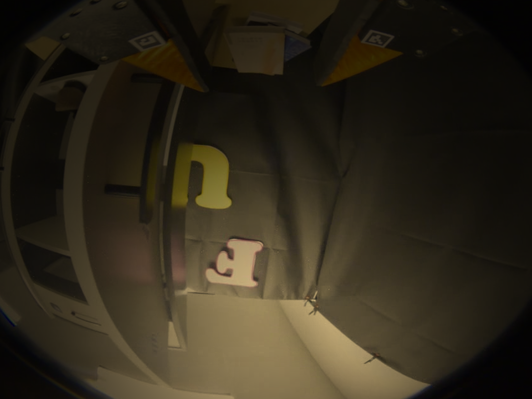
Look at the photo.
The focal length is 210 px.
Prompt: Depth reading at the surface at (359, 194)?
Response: The camera sees the surface at (359, 194) at a depth of 82.3 cm.

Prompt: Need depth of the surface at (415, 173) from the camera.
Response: The surface at (415, 173) has a depth from the camera of 54.6 cm.

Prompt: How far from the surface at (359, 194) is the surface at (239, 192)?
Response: The distance from the surface at (239, 192) to the surface at (359, 194) is 55.1 cm.

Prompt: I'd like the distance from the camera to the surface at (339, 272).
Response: The range from the camera to the surface at (339, 272) is 91.6 cm.

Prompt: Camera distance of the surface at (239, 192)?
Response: Relative to the camera, the surface at (239, 192) sits at a depth of 96.2 cm.

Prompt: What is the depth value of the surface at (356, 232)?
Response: From the lens, the surface at (356, 232) is about 82.4 cm away.

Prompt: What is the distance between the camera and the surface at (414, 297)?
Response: The camera is separated from the surface at (414, 297) by 48.8 cm.

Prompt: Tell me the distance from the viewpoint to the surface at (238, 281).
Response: The distance from the camera to the surface at (238, 281) is 111.5 cm.

